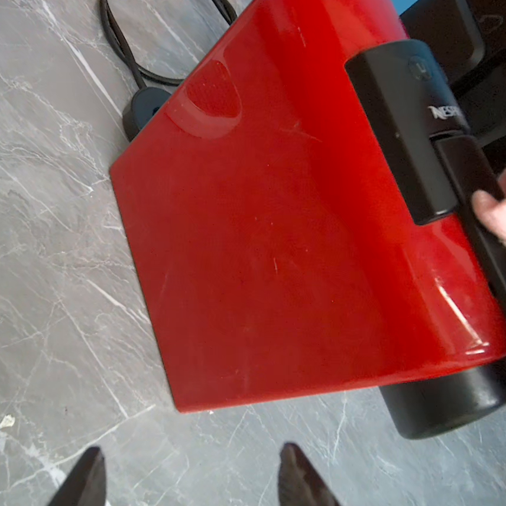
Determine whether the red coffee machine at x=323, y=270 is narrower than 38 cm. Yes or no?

yes

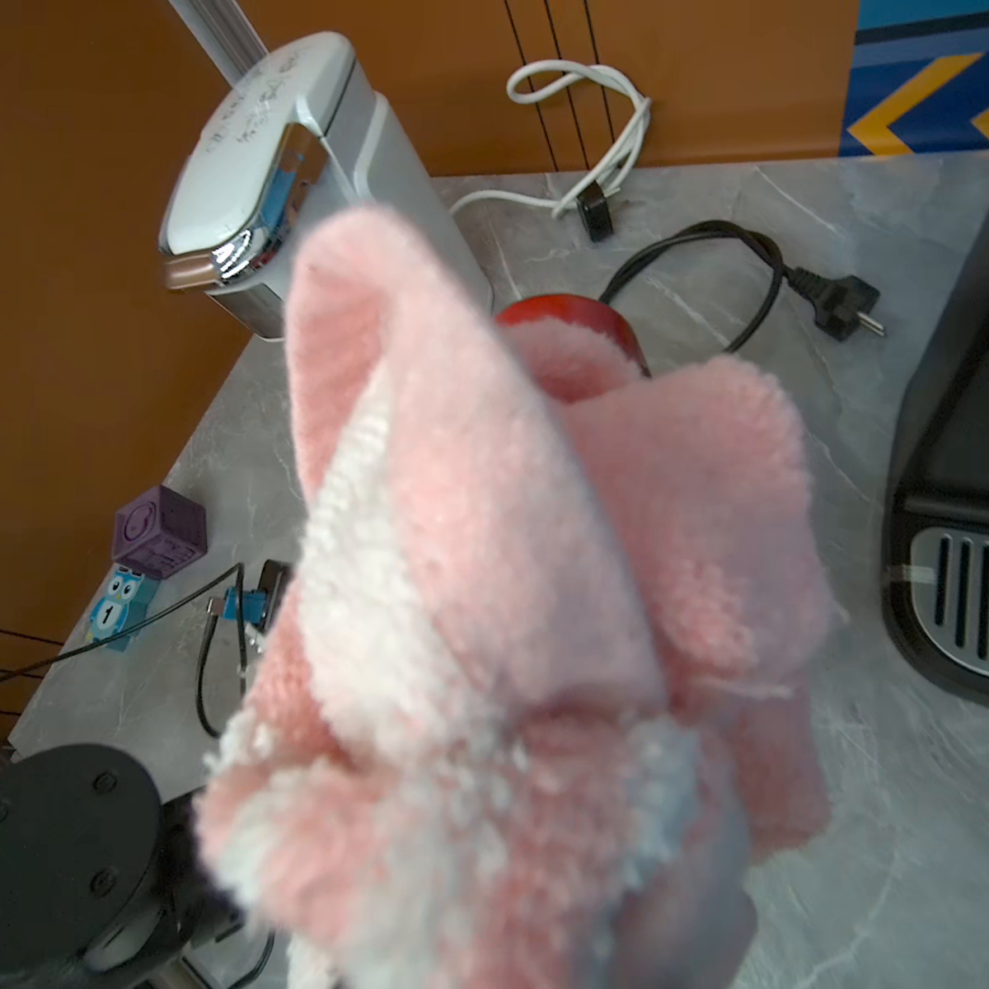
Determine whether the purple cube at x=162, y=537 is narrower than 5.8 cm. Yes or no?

no

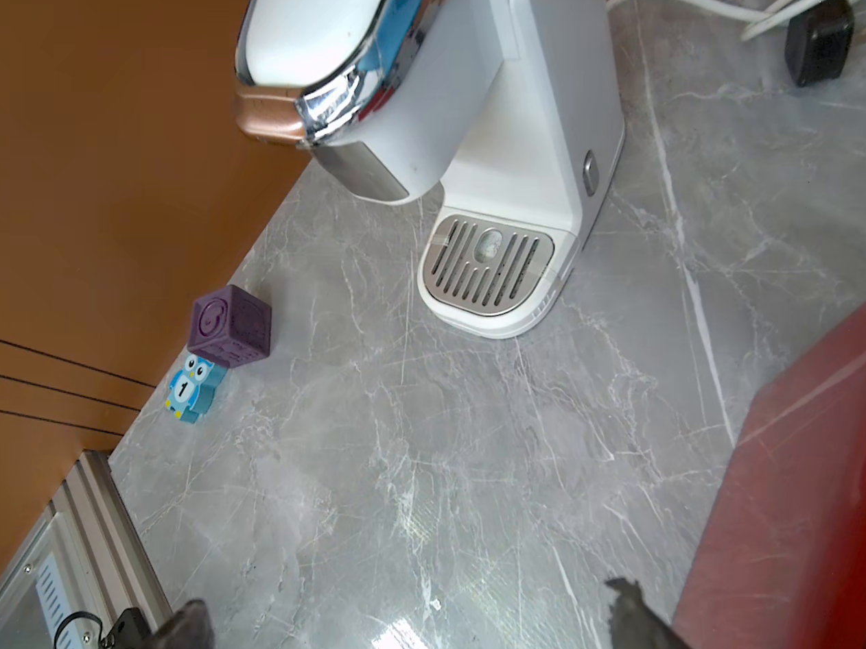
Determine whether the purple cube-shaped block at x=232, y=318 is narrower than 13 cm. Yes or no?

yes

